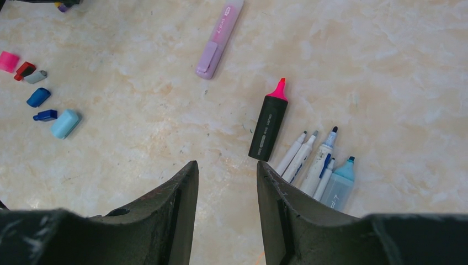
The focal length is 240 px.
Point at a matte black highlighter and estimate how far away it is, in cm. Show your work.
Position in the image: (275, 101)
Endpoints: (258, 159), (283, 78)
Span in the image = √((283 - 258)² + (159 - 78)²) = 85 px
Actual span ≈ 9.8 cm
Depth = focal length · actual span / span in the image = 240 · 9.8 / 85 = 27.7 cm
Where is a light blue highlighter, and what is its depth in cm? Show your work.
Position in the image: (65, 123)
Endpoints: (54, 136), (74, 112)
Span in the image = √((74 - 54)² + (136 - 112)²) = 31 px
Actual span ≈ 4.3 cm
Depth = focal length · actual span / span in the image = 240 · 4.3 / 31 = 33.3 cm
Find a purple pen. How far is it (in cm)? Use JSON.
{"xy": [215, 46], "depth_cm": 30.0}
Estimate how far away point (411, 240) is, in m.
0.033
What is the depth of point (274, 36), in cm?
30.3
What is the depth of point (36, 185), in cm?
34.6
